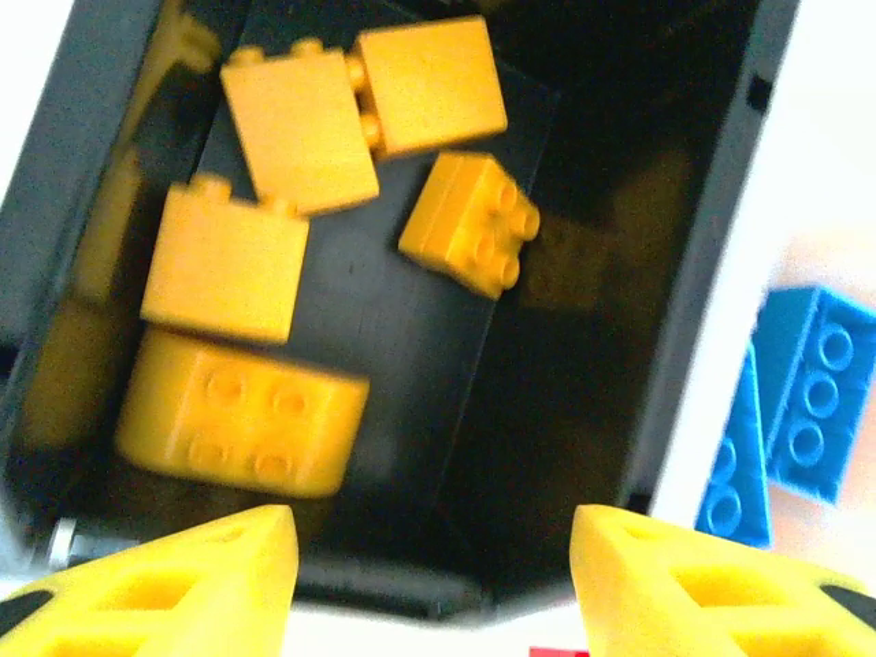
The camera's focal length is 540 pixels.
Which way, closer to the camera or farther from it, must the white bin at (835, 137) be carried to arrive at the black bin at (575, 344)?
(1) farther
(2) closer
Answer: (2)
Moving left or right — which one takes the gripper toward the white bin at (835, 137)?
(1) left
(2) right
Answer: (2)
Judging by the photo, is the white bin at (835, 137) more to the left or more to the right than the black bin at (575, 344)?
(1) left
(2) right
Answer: (2)
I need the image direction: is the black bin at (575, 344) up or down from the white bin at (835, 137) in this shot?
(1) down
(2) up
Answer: (1)
